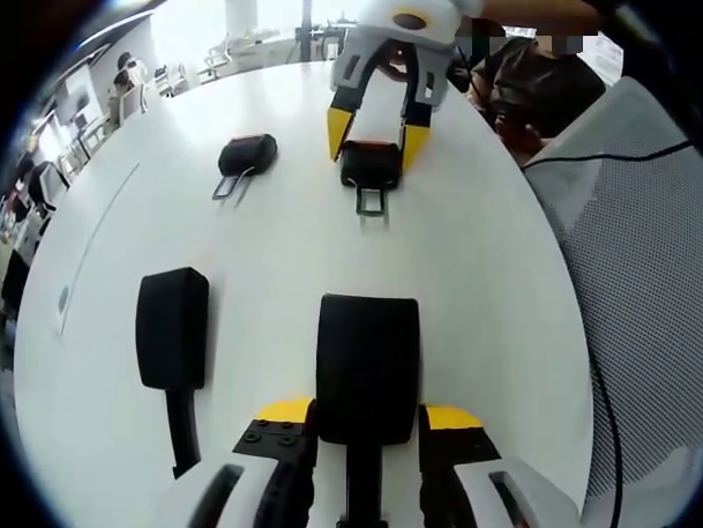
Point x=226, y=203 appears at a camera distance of 18.9 cm.
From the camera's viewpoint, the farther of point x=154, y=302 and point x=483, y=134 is point x=483, y=134.
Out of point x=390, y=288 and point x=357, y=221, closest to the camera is point x=390, y=288.
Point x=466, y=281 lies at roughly 15.3 cm from the camera.
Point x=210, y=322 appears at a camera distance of 13.6 cm.
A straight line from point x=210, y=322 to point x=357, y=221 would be 12.4 cm long.
